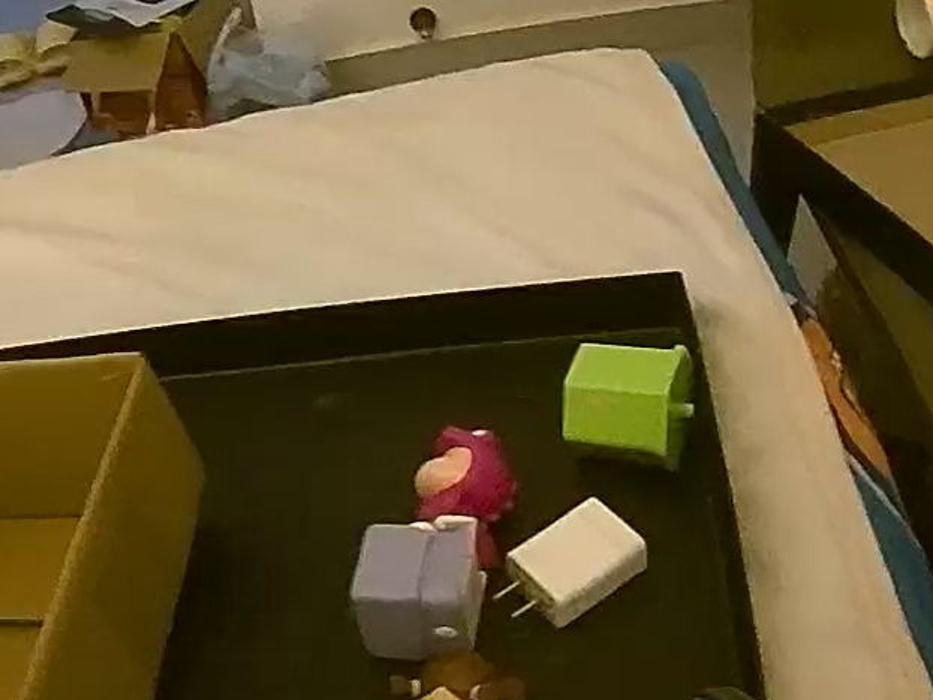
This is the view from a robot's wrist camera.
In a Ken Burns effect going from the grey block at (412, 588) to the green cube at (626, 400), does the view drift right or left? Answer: Right
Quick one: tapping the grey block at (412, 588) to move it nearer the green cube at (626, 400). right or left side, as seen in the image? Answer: Left
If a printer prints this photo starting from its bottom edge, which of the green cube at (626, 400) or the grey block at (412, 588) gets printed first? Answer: The grey block
